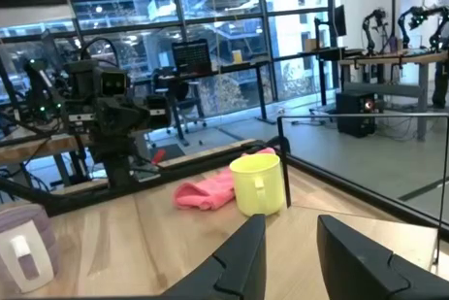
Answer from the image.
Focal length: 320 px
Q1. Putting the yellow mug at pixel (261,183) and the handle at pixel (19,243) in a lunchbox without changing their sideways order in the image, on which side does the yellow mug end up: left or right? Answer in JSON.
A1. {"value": "right"}

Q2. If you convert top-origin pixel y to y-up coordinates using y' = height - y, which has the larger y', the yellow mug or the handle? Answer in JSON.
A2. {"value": "the yellow mug"}

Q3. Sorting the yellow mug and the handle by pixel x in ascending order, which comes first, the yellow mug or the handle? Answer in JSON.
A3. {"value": "the handle"}

